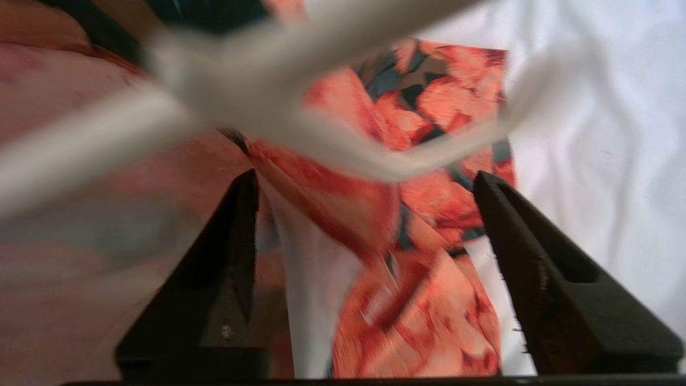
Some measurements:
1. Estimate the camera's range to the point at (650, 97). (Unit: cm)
25.0
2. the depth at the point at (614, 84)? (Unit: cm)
25.9
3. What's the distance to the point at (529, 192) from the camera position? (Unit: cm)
28.7
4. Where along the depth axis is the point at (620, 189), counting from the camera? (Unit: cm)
25.9
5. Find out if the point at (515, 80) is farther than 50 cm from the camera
no
